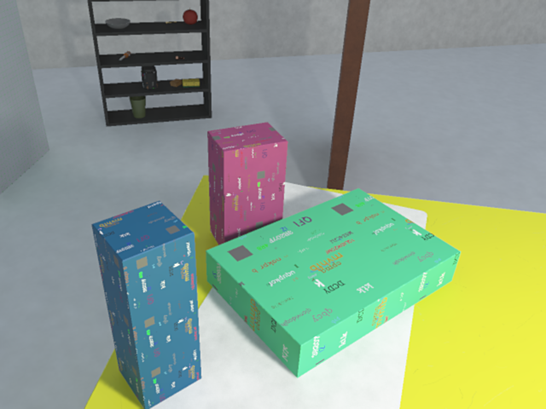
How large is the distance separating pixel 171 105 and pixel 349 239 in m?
2.30

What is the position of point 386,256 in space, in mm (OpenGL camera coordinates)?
(150, -68, -669)

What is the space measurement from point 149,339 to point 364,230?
1.158ft

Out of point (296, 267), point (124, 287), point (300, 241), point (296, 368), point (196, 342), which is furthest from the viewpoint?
point (300, 241)

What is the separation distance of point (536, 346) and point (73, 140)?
225.2 centimetres

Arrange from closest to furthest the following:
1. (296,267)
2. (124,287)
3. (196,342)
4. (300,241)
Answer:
(124,287)
(196,342)
(296,267)
(300,241)

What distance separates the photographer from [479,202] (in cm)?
211.9

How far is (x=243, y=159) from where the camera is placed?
2.174 ft

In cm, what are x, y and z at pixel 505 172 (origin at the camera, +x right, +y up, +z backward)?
(107.5, 14.8, -234.4)

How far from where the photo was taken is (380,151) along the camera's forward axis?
246.6 centimetres

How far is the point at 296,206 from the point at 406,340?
31.1 centimetres

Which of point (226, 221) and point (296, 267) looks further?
point (226, 221)

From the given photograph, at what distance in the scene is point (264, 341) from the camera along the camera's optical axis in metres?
0.60

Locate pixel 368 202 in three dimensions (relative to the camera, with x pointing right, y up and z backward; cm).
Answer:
(14.7, 0.3, -77.5)

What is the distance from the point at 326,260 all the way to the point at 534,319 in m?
0.28

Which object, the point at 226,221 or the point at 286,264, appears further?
the point at 226,221

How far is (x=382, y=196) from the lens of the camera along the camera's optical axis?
89.5cm

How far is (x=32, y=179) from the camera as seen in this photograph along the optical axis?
2.11 m

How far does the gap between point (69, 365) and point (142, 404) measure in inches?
37.15

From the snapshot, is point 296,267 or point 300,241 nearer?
point 296,267

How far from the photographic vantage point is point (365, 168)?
91.24 inches

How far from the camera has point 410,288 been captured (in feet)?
2.10

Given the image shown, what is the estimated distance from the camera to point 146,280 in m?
0.44
